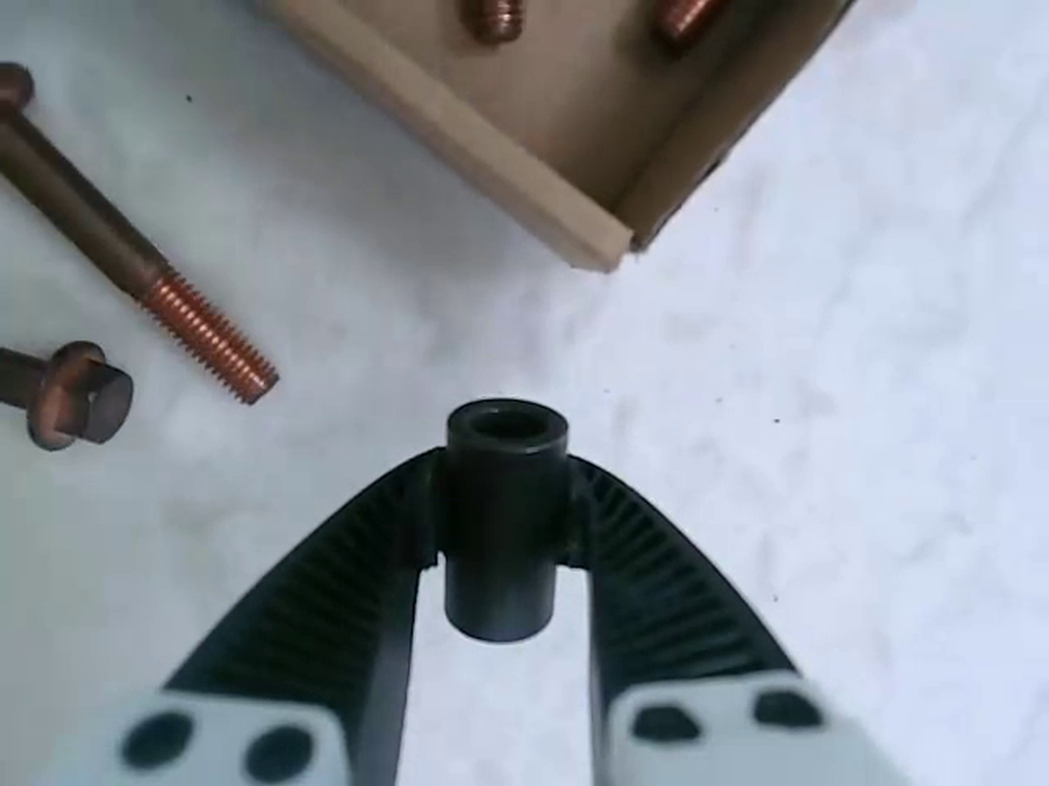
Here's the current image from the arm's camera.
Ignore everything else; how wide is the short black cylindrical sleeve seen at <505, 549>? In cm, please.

1.8

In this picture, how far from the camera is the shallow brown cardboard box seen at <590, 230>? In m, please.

0.101

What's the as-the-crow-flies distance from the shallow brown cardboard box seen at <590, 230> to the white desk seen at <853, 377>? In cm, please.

8.2

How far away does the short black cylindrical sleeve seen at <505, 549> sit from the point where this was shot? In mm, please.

113

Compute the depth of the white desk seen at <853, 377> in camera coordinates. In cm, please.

15.6

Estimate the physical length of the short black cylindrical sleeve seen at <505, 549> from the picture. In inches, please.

1.5

